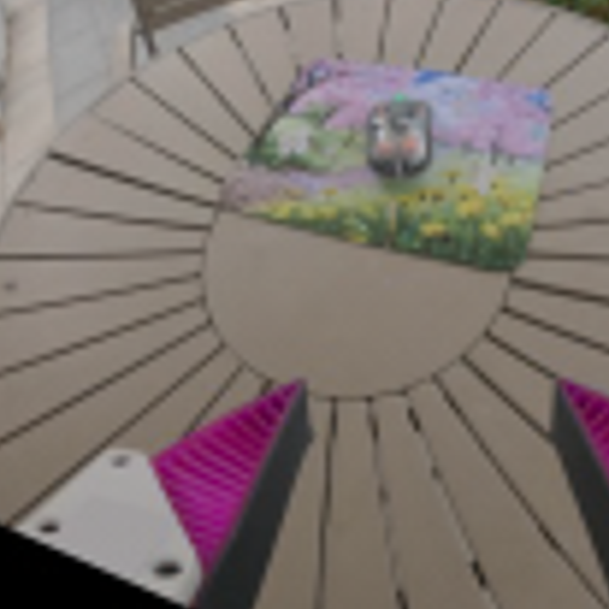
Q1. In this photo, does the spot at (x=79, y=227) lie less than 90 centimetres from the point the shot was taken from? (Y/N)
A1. Y.

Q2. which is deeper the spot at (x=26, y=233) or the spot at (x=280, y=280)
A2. spot at (x=26, y=233)

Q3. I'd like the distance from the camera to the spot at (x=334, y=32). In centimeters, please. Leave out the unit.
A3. 56.2

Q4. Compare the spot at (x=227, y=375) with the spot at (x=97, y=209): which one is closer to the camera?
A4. spot at (x=227, y=375)

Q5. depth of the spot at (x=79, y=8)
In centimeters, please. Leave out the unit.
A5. 266.8

